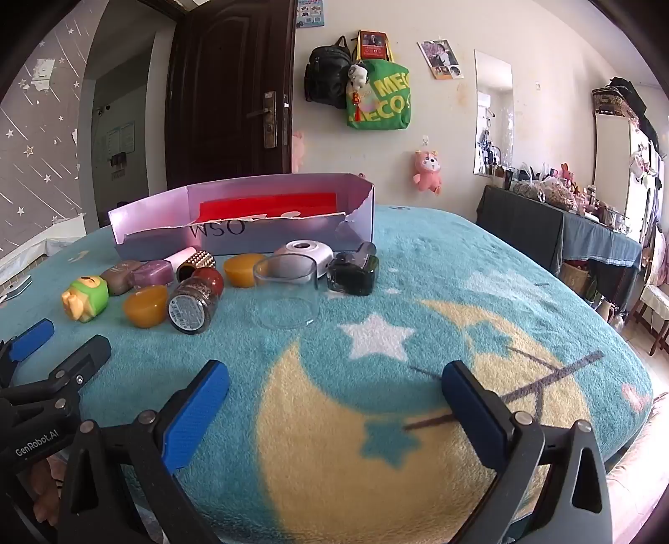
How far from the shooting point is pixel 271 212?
411 millimetres

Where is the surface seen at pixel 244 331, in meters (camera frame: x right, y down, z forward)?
(-0.053, 0.024, 0.141)

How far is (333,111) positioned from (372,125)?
23.7 cm

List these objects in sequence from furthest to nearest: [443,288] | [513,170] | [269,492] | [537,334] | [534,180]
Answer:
[513,170] > [534,180] > [443,288] > [537,334] > [269,492]

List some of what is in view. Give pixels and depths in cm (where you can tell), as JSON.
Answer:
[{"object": "black bottle", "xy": [353, 272], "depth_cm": 17.3}, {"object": "torn purple cardboard box", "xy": [293, 230], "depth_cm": 23.2}, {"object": "dark table", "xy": [565, 221]}, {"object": "clear glass cup", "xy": [287, 293]}, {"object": "studded jar", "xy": [193, 305], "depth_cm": 12.9}]

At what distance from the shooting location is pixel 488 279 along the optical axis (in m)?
0.203

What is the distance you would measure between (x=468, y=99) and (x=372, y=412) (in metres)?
1.661

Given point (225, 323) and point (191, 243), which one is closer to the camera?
point (225, 323)

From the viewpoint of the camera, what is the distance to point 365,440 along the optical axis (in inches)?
3.30

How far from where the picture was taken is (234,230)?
0.738ft

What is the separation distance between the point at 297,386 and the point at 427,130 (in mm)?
1464

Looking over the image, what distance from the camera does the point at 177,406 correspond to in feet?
0.222

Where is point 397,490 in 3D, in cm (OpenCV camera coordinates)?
(2.1, 6.7, 6.5)

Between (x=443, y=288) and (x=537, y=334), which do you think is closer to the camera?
(x=537, y=334)

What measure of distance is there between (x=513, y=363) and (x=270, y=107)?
1.128 m

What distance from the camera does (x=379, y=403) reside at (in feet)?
0.327

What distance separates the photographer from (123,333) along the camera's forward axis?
0.424ft

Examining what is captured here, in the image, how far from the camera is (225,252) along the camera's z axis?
24.3cm
